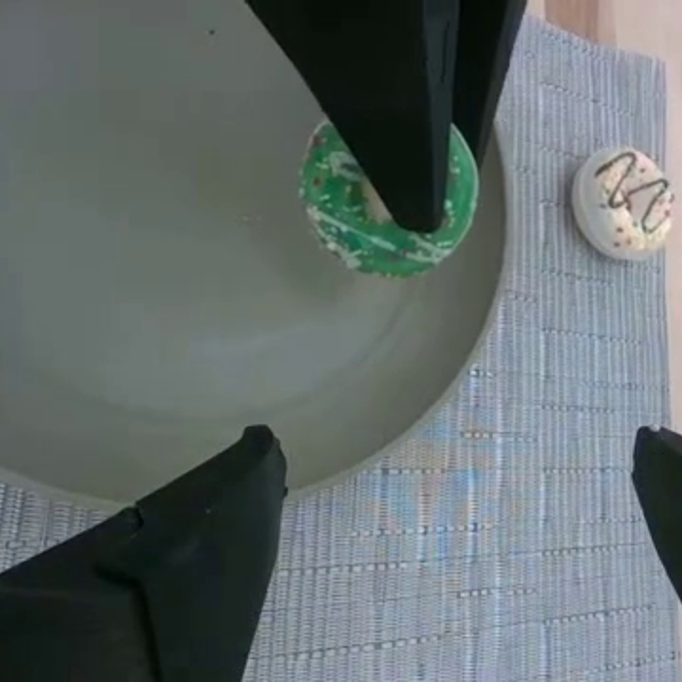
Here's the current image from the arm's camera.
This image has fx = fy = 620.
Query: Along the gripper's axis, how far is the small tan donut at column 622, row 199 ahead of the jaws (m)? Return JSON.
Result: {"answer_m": 0.158}
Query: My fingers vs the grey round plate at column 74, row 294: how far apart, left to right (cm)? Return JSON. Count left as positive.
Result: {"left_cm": 10.0}
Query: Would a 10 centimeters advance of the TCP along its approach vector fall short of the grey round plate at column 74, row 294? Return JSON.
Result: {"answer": false}
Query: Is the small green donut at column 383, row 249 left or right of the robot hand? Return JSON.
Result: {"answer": "left"}
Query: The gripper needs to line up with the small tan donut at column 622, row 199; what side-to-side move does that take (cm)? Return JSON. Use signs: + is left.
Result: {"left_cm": -7.8}
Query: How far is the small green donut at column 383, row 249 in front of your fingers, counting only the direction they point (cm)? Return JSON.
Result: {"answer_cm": 6.9}
